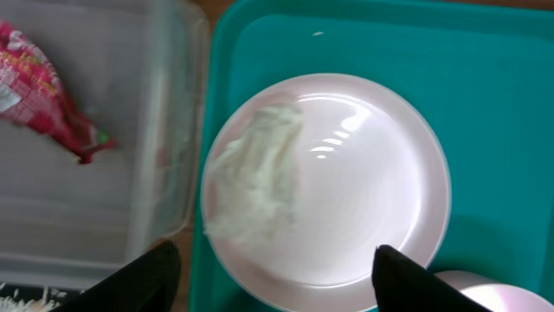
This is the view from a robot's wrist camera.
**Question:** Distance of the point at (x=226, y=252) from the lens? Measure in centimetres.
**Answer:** 22.3

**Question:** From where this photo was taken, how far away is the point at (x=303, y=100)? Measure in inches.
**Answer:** 8.6

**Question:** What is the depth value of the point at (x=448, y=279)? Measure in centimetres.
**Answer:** 22.4

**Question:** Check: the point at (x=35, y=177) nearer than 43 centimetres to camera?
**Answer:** Yes.

